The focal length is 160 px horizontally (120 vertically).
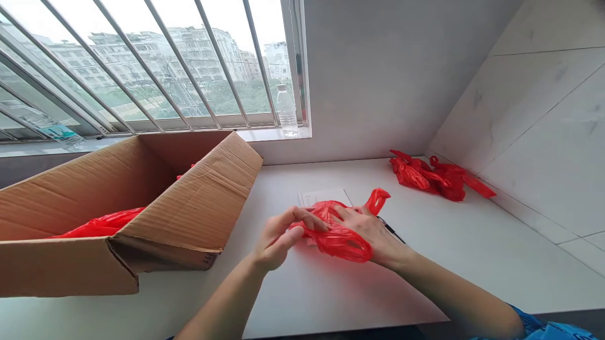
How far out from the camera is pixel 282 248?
190 mm

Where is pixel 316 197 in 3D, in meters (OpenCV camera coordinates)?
(0.046, 0.122, 0.521)

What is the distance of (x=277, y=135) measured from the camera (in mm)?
763

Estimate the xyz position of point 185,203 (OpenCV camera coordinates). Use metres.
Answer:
(-0.197, 0.075, 0.280)

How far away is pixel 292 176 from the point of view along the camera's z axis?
0.625 m

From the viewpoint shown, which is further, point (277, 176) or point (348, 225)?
point (277, 176)

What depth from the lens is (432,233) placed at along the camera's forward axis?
50.4cm

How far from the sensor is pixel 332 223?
0.267 metres

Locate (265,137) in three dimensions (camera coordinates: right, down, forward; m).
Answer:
(-0.176, -0.212, 0.771)

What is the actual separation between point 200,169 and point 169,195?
3.59 inches

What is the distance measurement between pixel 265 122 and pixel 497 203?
99.0 centimetres

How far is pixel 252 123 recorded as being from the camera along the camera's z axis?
31.87 inches

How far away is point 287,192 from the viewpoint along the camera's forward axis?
550 mm

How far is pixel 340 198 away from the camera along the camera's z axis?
0.510m

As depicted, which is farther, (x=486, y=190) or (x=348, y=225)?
(x=486, y=190)

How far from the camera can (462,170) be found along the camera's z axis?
49.7 centimetres

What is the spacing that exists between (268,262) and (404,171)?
51.7 centimetres

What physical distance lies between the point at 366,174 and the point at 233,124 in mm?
669

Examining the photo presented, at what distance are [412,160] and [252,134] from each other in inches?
27.59

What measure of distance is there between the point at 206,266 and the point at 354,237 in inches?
14.18
